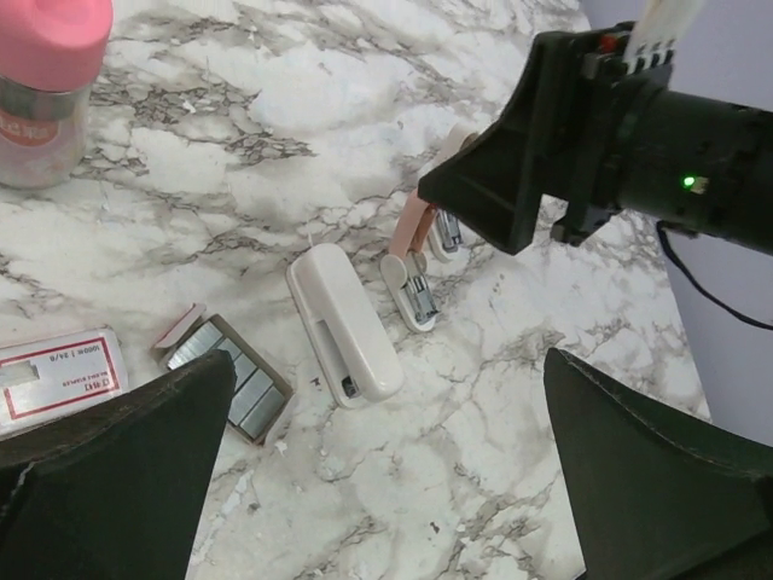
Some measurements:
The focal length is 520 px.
The forward offset of the small white stapler near (x=353, y=347) from the gripper's fingertips along the tool axis is ten centimetres.
With the gripper as reference, the small white stapler near (x=353, y=347) sits to the left.
Straight-line range from the fingertips to the pink-capped bottle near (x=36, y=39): sixteen centimetres.
